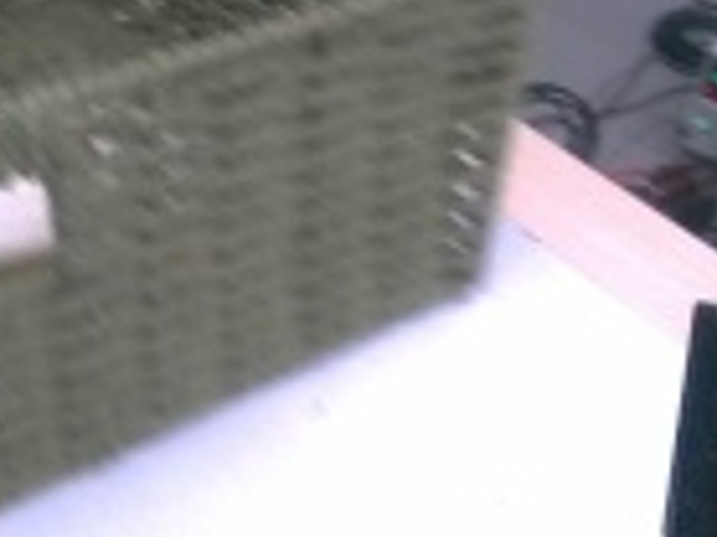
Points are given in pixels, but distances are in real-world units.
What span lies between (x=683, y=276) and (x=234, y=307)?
0.199 metres

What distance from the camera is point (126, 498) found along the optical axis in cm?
30.9

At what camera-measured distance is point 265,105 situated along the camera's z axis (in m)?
0.284

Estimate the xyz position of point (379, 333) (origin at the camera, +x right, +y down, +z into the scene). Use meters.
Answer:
(0.006, 0.021, 0.372)

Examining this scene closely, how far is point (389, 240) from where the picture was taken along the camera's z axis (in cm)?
34.5

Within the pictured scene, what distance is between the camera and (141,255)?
283mm

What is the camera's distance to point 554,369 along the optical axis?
368mm

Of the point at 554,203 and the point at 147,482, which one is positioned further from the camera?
the point at 554,203

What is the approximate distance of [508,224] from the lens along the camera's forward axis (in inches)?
16.72

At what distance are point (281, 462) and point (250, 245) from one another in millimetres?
65

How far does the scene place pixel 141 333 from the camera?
0.298m

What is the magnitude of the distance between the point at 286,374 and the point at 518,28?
4.82 inches

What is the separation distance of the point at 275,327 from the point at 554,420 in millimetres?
90

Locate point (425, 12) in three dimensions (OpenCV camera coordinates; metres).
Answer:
(0.016, -0.066, 0.304)

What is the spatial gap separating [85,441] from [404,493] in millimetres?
92

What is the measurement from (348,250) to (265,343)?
3.7 cm

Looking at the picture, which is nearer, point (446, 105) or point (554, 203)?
point (446, 105)

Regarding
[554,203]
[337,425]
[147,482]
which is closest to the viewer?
[147,482]

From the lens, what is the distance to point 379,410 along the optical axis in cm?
34.5

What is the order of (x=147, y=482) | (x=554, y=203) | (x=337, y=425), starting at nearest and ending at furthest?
(x=147, y=482) < (x=337, y=425) < (x=554, y=203)

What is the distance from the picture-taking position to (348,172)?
31.8 cm

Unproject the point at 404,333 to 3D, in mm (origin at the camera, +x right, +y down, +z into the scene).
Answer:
(14, 21, 373)
